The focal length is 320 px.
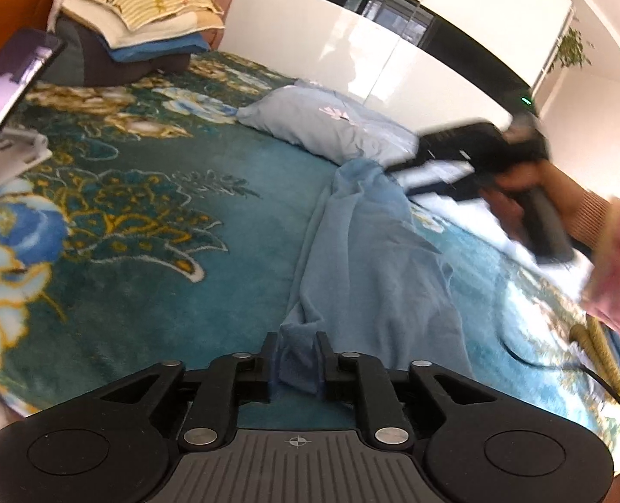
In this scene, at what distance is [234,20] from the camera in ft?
5.05

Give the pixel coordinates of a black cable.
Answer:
[602,382]

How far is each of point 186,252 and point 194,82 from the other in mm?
685

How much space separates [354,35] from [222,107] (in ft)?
4.86

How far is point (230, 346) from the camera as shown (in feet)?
0.61

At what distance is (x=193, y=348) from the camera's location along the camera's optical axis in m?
0.17

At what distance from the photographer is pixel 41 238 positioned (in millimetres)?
166

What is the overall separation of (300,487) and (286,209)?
0.33 meters

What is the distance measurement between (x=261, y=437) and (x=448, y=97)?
2246mm

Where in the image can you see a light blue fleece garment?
[365, 252]

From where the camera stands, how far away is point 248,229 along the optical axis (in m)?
0.29

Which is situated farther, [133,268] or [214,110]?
[214,110]

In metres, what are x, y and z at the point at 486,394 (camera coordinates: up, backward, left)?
(-0.038, -0.071, -0.048)

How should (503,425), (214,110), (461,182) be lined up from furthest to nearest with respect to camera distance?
(214,110), (461,182), (503,425)

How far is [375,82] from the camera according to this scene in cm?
179.3

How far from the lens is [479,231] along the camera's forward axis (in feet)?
2.21

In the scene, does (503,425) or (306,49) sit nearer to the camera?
(503,425)

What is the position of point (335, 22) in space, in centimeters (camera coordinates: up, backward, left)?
(137.9, -158.0, -16.8)

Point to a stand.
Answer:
(7, 164)

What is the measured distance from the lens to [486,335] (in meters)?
0.35

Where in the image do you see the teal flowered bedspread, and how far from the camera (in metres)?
[150,252], 0.212 metres
